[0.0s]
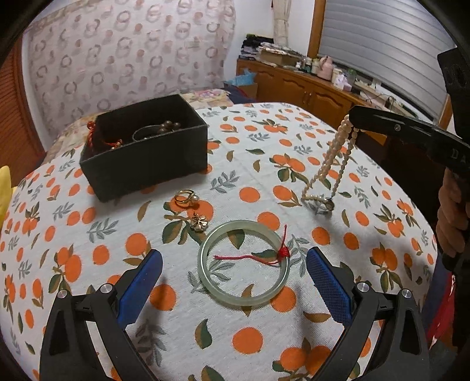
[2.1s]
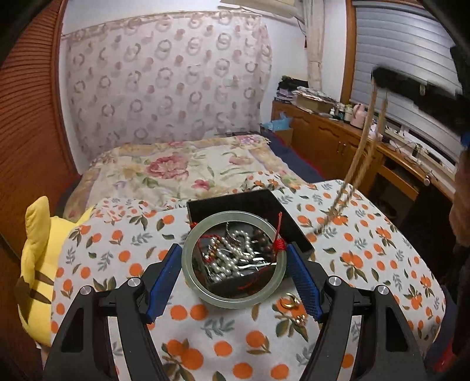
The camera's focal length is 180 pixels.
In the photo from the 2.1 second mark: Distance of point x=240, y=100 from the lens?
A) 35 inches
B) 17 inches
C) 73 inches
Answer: C
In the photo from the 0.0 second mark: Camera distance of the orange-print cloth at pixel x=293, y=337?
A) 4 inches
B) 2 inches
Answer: A
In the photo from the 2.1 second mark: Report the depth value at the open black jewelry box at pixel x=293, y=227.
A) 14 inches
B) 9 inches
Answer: B
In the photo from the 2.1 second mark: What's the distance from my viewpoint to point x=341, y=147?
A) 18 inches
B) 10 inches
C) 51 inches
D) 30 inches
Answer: C
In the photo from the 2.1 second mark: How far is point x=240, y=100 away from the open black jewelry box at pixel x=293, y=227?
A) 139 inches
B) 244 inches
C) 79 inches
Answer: C
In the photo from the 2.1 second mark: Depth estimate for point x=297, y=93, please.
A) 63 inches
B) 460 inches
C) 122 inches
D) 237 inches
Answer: A
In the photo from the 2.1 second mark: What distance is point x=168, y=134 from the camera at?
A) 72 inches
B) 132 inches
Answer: A
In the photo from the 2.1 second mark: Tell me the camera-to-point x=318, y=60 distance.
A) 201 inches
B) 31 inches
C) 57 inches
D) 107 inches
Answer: C
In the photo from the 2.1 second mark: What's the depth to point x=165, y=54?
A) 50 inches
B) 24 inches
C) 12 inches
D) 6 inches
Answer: A
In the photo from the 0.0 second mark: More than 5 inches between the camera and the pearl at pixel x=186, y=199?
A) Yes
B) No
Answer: A
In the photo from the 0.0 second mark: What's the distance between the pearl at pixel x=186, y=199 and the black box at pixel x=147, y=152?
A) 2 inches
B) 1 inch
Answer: A
